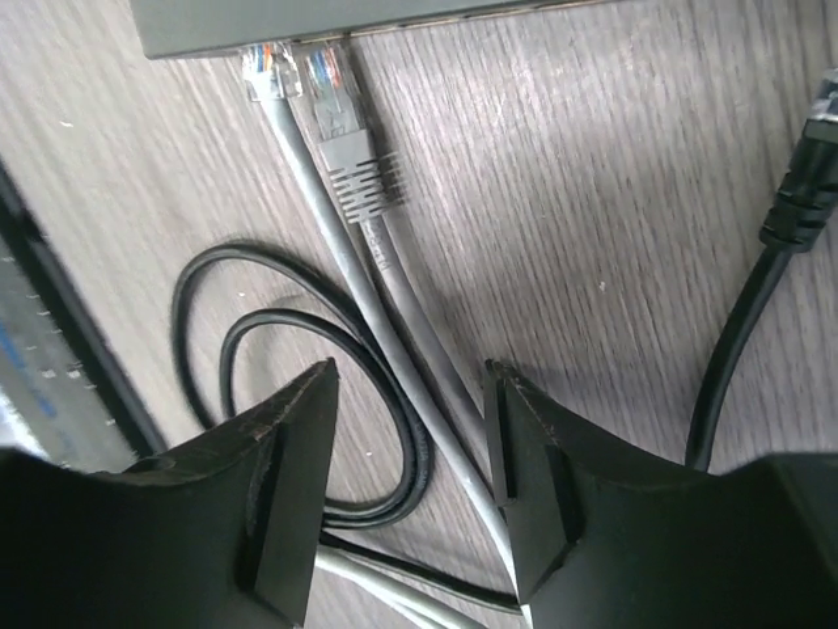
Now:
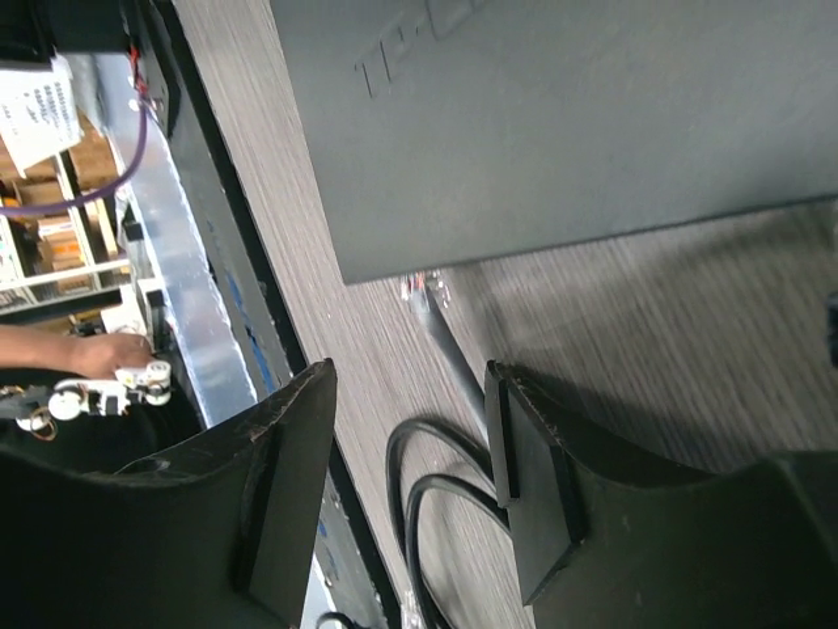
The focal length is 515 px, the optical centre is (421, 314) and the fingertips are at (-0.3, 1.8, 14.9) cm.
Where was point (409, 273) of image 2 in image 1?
[265, 42]
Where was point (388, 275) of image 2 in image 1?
[226, 47]
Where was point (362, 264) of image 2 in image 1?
[183, 27]
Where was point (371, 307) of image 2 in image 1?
[149, 109]
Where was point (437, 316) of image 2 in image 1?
[287, 109]
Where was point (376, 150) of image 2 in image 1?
out of view
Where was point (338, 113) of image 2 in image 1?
out of view
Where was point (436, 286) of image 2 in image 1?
[287, 65]
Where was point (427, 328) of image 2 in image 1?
[276, 123]
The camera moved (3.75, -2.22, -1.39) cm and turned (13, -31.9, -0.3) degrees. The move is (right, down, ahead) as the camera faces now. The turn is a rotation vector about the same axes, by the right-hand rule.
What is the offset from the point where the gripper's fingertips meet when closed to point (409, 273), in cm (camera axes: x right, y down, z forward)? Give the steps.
In image 1: (265, 42)
Lens distortion: small
Corrected for the turn = (265, 42) rotated by (-13, 31.9, 0.3) degrees = (562, 181)
Disparity in x = 562 − 409 = 153 px
Pixels from centre = 562 − 421 = 141 px
Depth = (focal length × move right − pixels from centre × move ahead) / disparity = (515 × 3.75 − 141 × (-1.39)) / 153 = (1931.25 − (-195.99)) / 153 = 2127.24 / 153 = 13.9 cm
Right of the camera = (x − centre x) × depth / focal length = (409 − 421) × 13.9 / 515 = -0.3 cm
Down from the camera = (y − centre y) × depth / focal length = (273 − 314) × 13.9 / 515 = -1.1 cm
From the fingertips = (right, down, depth) − fingertips = (-0.3, -1.1, 13.9) − (-0.3, 1.8, 14.9) = (0.0, -2.9, -1.0) cm
Would the fingertips close on that exact spot? no
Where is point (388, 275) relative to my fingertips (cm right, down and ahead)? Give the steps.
In image 1: (226, 47)
Lens distortion: small
Corrected for the turn = (226, 47) rotated by (-13, 31.9, 0.3) degrees = (528, 192)
Disparity in x = 528 − 388 = 140 px
Pixels from centre = 528 − 421 = 107 px
Depth = (focal length × move right − pixels from centre × move ahead) / disparity = (515 × 3.75 − 107 × (-1.39)) / 140 = (1931.25 − (-148.73)) / 140 = 2079.98 / 140 = 14.9 cm
Right of the camera = (x − centre x) × depth / focal length = (388 − 421) × 14.9 / 515 = -1.0 cm
Down from the camera = (y − centre y) × depth / focal length = (275 − 314) × 14.9 / 515 = -1.1 cm
From the fingertips = (right, down, depth) − fingertips = (-1.0, -1.1, 14.9) − (-0.3, 1.8, 14.9) = (-0.7, -2.9, 0.0) cm
Would the fingertips close on that exact spot? no
